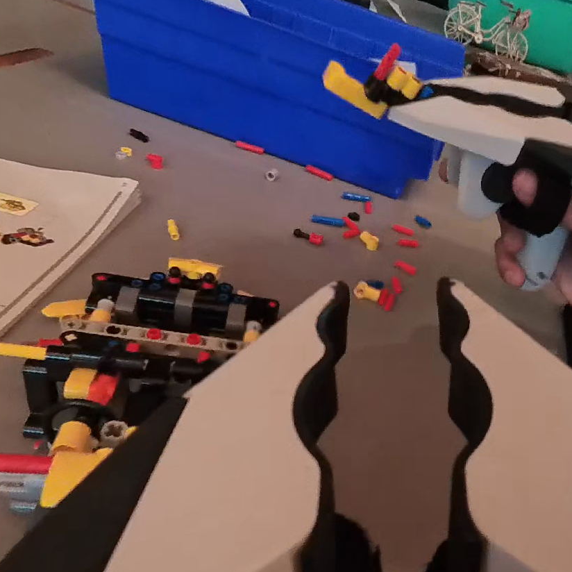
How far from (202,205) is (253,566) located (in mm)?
359

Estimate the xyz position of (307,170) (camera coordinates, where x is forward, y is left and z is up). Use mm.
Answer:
(495, -24, 98)

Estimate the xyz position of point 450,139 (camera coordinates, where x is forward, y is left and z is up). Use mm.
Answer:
(260, -80, 69)

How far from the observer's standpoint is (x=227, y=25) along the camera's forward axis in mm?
457

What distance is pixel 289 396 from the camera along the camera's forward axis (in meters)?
0.095

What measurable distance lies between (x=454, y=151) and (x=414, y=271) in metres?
0.105

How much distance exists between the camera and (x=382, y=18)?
0.600 m

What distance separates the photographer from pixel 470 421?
0.324ft

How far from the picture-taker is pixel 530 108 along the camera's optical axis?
0.279 metres

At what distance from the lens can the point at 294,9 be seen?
24.81 inches

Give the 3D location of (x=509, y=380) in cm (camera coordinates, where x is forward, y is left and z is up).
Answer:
(9.1, -3.9, -1.6)

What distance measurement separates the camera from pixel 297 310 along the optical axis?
0.393 feet

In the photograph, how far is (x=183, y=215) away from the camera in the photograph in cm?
39.6

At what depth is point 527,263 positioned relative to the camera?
32.8 centimetres
